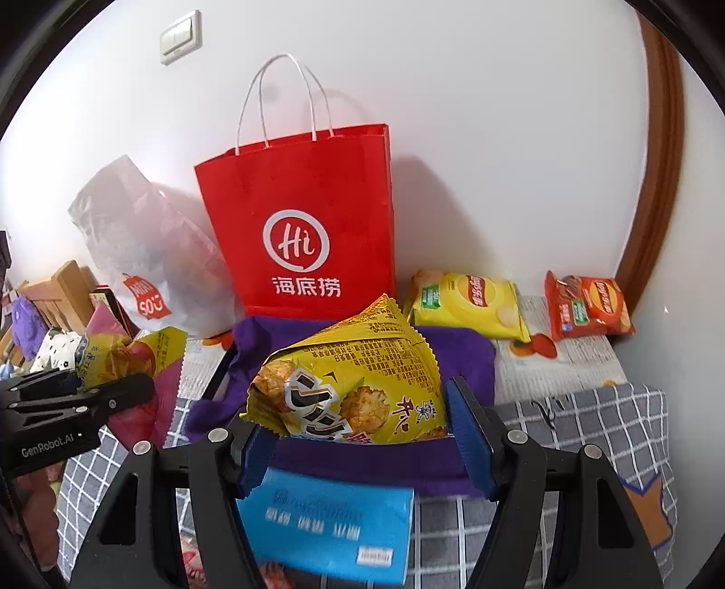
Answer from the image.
[request] Estimate depth: the spot at (587, 179).
(A) 17.6 cm (B) 53.1 cm (C) 30.5 cm
[reply] (C)
[request] Quick one: the spot at (259, 219) or the spot at (160, 316), which is farther out from the camera?
(A) the spot at (160, 316) (B) the spot at (259, 219)
[reply] (A)
[request] Less than 13 cm from the camera: is that where the spot at (345, 240) is?
(A) No (B) Yes
[reply] (A)
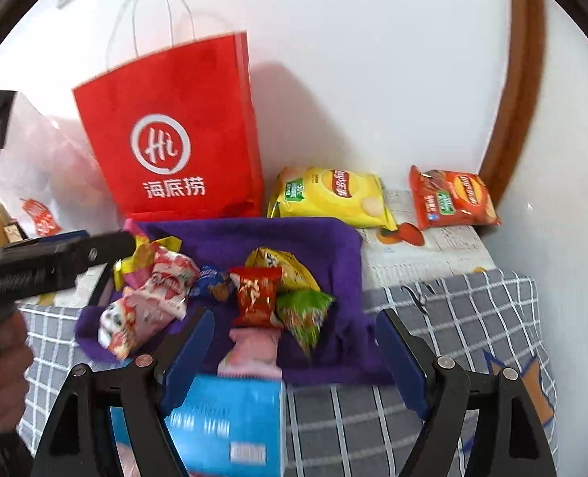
[request] Estimate depth: the spot at (267, 235).
(A) 33.5 cm (B) 18.9 cm
[reply] (A)
[request] Quick one: the spot at (262, 132) or the spot at (369, 60), which is farther out from the camera?
(A) the spot at (369, 60) (B) the spot at (262, 132)
[reply] (B)
[request] Less than 17 cm from the camera: is that where the spot at (160, 334) is?
(A) Yes (B) No
[reply] (B)
